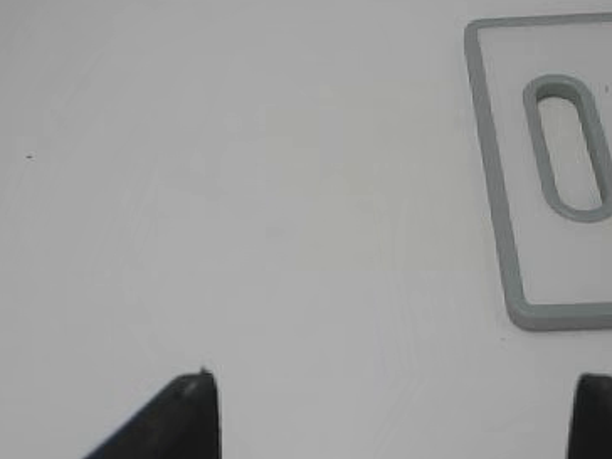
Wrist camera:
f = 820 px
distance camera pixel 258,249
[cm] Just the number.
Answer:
42.4
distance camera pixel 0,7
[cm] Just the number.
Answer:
57.5
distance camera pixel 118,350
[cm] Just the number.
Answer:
39.4
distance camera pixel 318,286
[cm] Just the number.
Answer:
40.6
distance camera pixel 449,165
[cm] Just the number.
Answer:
44.8
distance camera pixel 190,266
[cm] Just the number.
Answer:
42.1
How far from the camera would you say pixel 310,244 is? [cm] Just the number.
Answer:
42.3
